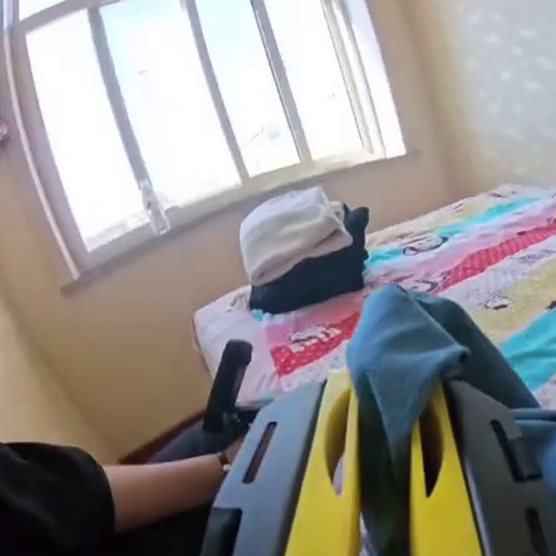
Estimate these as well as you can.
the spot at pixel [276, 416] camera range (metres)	0.1
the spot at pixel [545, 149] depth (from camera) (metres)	1.3
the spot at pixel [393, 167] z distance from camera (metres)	1.8
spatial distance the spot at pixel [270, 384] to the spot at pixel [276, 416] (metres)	0.5
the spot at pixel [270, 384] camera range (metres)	0.6
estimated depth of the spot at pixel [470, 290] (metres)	0.6
